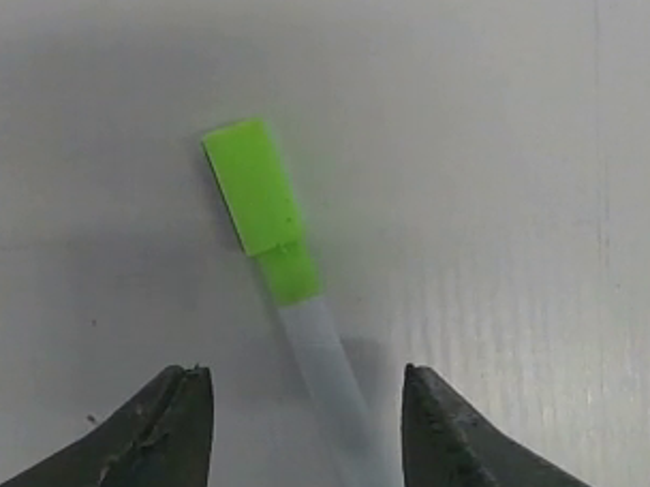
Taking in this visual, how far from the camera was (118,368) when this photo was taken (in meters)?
0.163

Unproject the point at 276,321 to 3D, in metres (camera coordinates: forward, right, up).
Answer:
(0.166, -0.010, -0.016)

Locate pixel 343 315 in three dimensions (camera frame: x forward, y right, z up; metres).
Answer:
(0.167, 0.004, -0.014)

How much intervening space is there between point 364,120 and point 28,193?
0.068 meters

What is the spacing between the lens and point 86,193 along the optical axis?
0.539ft

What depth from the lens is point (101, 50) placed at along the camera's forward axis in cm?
16.6

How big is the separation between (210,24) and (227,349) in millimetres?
65

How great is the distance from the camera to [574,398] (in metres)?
0.169

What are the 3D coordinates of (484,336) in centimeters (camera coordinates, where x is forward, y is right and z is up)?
(16.8, 3.2, -1.9)

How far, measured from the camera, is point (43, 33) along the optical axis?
0.166m

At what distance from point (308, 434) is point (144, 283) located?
0.145ft

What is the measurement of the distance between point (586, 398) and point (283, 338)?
0.063 meters

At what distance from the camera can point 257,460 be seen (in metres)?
0.164

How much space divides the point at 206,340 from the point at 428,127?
6.1cm

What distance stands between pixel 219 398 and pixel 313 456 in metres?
0.022

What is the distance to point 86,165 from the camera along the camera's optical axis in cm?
16.5

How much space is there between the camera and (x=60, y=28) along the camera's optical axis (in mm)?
166

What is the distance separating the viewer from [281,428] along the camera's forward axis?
6.48 inches
